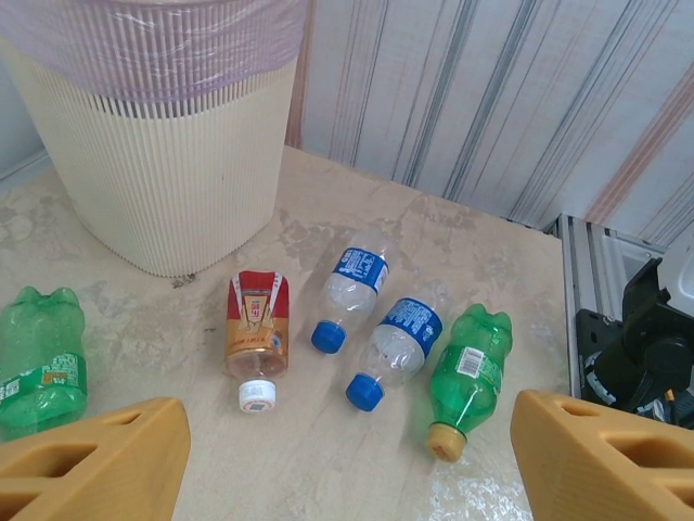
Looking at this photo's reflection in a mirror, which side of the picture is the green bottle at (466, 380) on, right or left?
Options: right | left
left
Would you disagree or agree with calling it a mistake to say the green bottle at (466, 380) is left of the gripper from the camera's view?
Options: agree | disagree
agree
